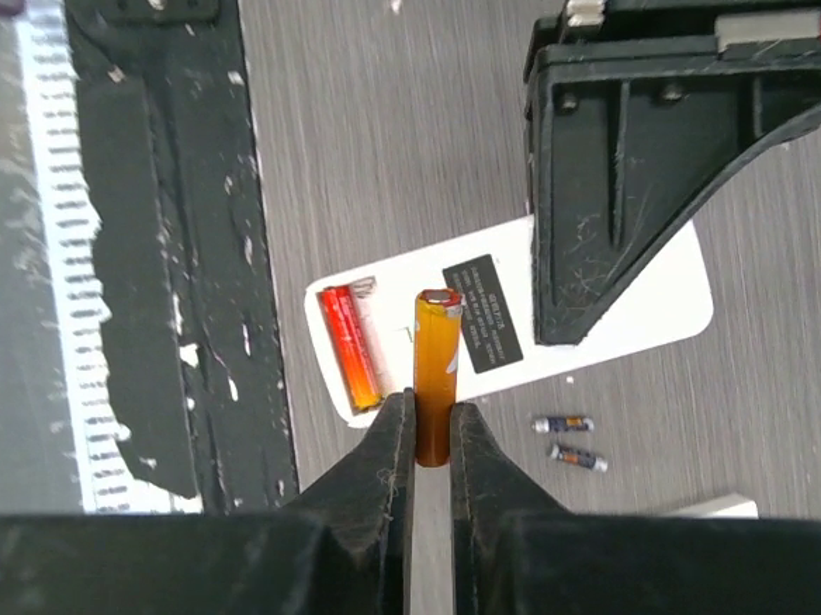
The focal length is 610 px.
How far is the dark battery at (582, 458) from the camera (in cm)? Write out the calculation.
True size ≈ 4.3 cm
Opposite edges: (550, 449), (607, 465)
Size in pixels = √((607 - 550)² + (465 - 449)²) = 59 px
Depth = focal length × true size / size in pixels = 610 × 4.3 / 59 = 44.5 cm
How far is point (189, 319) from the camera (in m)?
0.379
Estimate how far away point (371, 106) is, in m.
0.397
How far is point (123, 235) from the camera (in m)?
0.370
